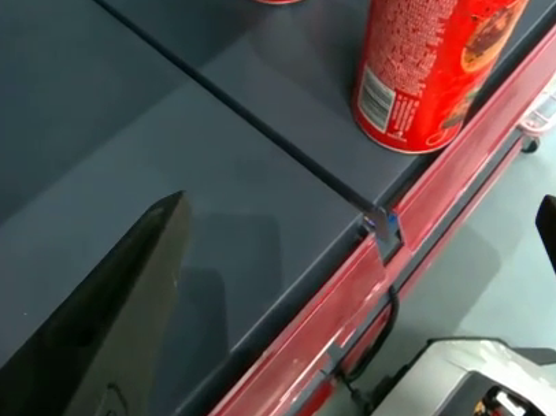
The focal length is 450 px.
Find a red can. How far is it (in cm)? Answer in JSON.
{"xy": [441, 21], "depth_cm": 17.8}
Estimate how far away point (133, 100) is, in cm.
26.1
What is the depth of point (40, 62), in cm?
26.6
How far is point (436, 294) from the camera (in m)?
1.178
